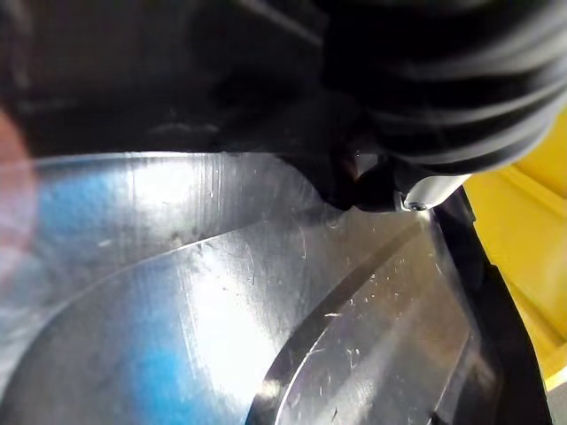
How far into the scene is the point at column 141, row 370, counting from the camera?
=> 10.3 centimeters
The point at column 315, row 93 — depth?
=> 7.7 centimeters
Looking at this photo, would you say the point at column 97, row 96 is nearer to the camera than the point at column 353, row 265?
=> yes
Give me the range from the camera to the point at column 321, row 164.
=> 13.0 centimeters
